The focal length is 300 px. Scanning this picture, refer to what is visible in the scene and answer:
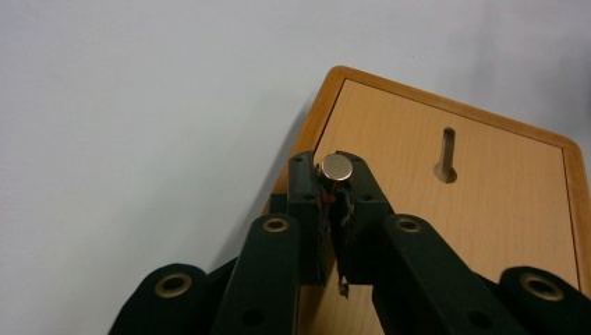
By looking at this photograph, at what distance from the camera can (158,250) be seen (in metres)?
0.126

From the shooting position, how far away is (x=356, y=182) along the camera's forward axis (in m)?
0.086

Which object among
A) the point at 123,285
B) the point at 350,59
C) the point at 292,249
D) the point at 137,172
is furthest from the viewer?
the point at 350,59

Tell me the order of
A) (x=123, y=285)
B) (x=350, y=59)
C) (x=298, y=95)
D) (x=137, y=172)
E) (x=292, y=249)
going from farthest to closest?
(x=350, y=59)
(x=298, y=95)
(x=137, y=172)
(x=123, y=285)
(x=292, y=249)

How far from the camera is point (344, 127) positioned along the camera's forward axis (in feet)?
0.453

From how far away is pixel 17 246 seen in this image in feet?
0.405

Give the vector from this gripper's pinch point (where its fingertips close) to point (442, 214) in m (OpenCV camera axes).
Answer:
(0.049, 0.011, 0.006)

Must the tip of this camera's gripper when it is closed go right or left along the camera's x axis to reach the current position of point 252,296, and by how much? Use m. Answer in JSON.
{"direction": "left", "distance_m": 0.017}

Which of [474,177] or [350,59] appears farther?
[350,59]

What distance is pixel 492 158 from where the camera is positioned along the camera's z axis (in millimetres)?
136

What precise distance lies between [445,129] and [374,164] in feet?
0.142

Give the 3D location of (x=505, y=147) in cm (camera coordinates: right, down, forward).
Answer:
(9.8, -1.0, 14.0)

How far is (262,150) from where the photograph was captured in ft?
0.519

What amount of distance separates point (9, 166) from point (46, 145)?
0.017 metres

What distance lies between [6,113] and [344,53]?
0.201 m

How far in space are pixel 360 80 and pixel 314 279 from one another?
0.364 ft

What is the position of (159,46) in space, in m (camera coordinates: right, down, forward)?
(-0.091, -0.080, 0.200)

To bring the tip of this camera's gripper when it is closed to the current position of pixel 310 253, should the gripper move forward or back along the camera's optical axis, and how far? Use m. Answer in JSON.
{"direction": "back", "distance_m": 0.035}

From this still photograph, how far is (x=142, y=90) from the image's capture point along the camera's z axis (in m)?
0.177

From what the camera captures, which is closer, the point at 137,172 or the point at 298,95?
the point at 137,172

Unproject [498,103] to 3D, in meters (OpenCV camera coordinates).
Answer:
(0.128, -0.040, 0.189)

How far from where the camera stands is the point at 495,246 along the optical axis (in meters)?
0.113

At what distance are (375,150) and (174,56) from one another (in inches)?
5.70

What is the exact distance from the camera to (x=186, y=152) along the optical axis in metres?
0.154

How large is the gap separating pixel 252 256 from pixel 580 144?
0.210 m

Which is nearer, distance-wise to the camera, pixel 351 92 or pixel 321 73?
pixel 351 92

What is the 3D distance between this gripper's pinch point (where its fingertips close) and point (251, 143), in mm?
61
